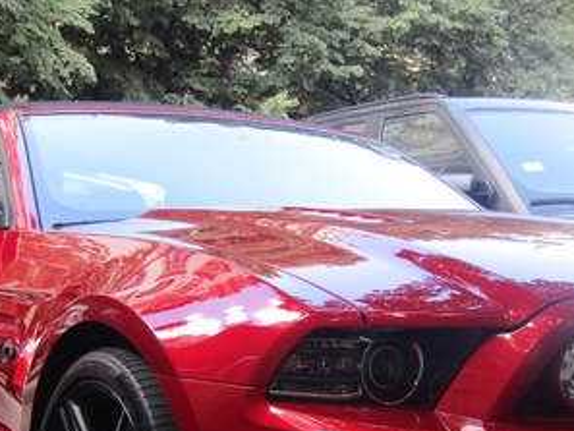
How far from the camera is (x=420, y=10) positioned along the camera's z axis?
788 inches

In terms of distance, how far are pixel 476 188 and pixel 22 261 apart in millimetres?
2659

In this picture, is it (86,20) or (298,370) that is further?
(86,20)

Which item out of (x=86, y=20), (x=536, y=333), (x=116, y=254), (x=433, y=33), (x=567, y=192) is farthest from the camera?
(x=433, y=33)

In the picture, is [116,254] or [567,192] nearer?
[116,254]

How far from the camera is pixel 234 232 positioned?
3269 mm

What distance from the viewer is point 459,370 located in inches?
102

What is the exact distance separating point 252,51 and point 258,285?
17460mm

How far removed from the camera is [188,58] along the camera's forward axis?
20.0m

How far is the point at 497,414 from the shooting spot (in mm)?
2526

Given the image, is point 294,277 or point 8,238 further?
point 8,238

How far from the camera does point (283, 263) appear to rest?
2.87 m

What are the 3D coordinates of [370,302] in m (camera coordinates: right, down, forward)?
(0.17, 0.18, 2.65)

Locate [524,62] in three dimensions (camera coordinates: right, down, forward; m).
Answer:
(4.01, -2.58, 22.19)

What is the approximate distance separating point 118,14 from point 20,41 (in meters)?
2.63

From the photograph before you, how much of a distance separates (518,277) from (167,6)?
54.3 feet

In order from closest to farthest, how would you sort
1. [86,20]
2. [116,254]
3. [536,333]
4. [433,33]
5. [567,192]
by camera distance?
[536,333]
[116,254]
[567,192]
[86,20]
[433,33]

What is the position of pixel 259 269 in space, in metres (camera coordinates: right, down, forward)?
(-0.06, 0.12, 2.85)

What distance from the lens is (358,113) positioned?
8.19 metres

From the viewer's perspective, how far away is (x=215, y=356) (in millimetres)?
2722

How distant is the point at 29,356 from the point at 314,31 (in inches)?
638

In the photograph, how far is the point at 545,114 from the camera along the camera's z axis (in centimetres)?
712

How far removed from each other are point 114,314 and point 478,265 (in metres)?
0.84
